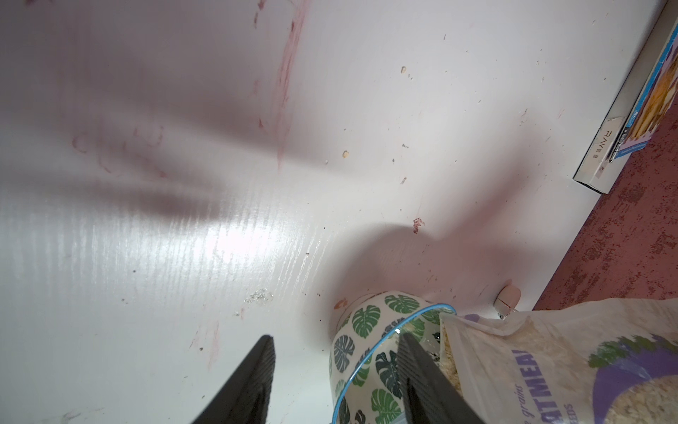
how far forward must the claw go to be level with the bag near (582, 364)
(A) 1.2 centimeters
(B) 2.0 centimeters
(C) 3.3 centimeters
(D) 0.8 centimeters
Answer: (C) 3.3 centimeters
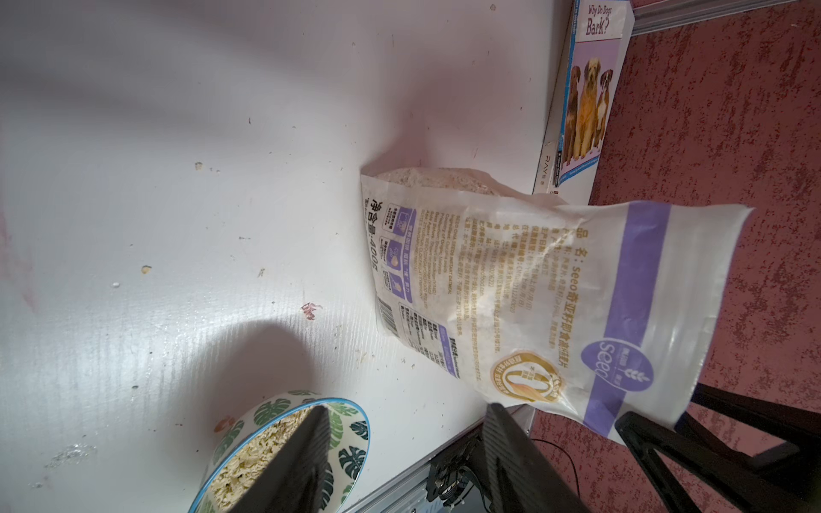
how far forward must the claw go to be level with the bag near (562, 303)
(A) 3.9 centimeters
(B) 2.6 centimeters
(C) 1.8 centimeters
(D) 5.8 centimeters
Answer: (D) 5.8 centimeters
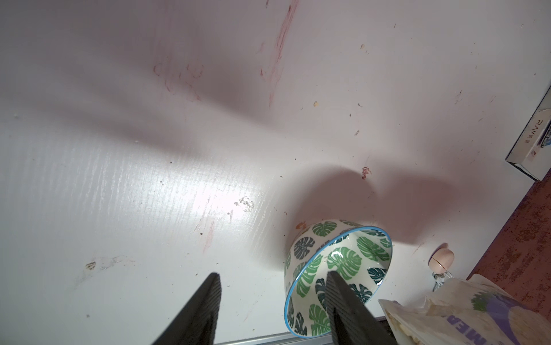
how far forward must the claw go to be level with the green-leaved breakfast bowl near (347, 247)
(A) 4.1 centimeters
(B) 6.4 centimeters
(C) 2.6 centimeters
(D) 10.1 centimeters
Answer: (D) 10.1 centimeters
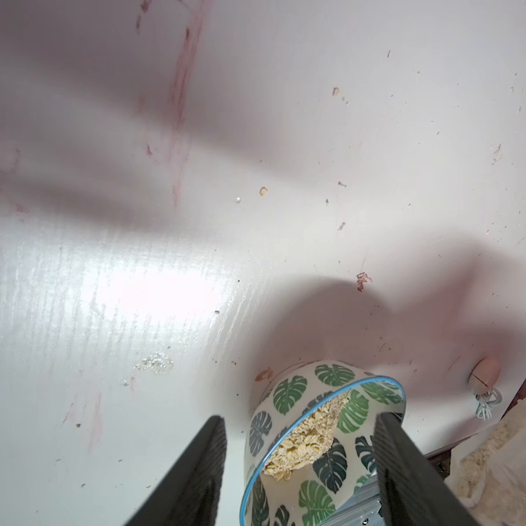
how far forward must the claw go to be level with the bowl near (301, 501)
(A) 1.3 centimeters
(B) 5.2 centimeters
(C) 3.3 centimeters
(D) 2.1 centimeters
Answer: (B) 5.2 centimeters
